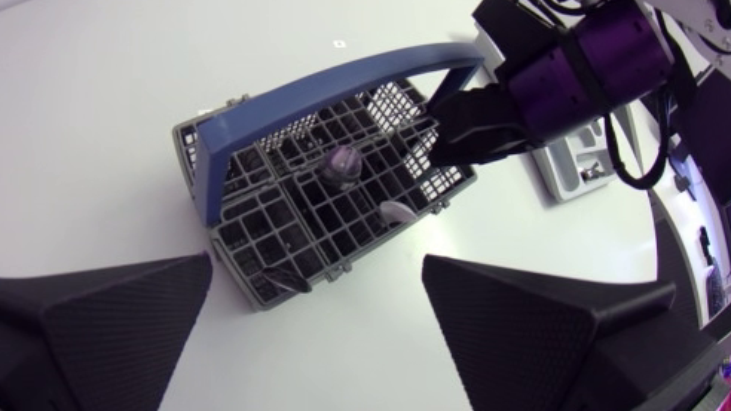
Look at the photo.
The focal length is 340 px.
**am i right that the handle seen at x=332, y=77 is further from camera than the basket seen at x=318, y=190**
no

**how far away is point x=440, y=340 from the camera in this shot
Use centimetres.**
I'd estimate 35.3 centimetres.

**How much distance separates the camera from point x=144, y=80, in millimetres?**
337 millimetres from the camera.

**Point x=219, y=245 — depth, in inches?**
Around 7.8 inches.

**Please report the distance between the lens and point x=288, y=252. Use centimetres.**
Close to 21.2 centimetres.

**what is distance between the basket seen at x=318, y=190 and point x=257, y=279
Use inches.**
About 3.0 inches, straight-line.

